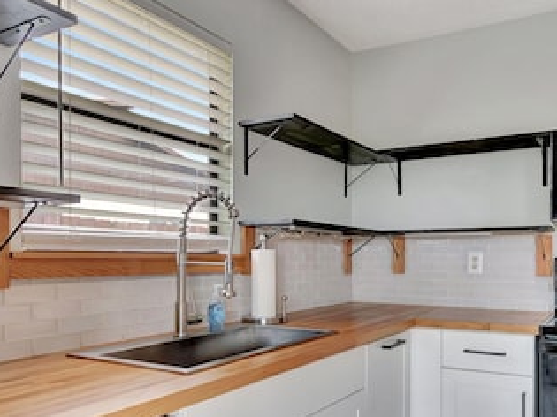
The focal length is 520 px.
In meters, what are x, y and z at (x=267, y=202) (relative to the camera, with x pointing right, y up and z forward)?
(-0.04, 0.02, 2.51)

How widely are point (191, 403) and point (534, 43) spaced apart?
259 centimetres

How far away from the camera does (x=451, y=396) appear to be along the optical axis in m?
2.17

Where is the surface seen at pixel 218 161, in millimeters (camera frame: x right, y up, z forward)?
(-241, 187, 2252)

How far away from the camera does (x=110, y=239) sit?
1803 millimetres

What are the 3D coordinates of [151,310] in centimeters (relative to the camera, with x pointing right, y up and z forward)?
(-45, -37, 189)

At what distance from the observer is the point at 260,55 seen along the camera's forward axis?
2543 millimetres

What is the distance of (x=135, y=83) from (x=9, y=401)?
1.17 m

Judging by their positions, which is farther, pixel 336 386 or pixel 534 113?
pixel 534 113

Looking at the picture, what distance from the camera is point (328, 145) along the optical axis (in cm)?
284

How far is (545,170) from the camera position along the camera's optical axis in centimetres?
259

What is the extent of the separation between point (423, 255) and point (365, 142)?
81 cm

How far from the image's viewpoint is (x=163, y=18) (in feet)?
6.66

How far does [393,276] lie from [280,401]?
173 cm

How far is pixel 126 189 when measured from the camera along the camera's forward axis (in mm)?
1867

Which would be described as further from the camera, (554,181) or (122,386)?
(554,181)

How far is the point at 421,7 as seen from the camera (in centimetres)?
273

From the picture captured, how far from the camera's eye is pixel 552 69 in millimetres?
2692

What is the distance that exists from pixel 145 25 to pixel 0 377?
126 cm

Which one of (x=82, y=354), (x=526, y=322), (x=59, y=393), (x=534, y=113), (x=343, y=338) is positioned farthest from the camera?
(x=534, y=113)

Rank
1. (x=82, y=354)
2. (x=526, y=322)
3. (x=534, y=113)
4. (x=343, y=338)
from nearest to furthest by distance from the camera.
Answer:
(x=82, y=354) → (x=343, y=338) → (x=526, y=322) → (x=534, y=113)

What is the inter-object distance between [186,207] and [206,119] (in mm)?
427

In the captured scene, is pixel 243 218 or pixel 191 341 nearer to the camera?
pixel 191 341
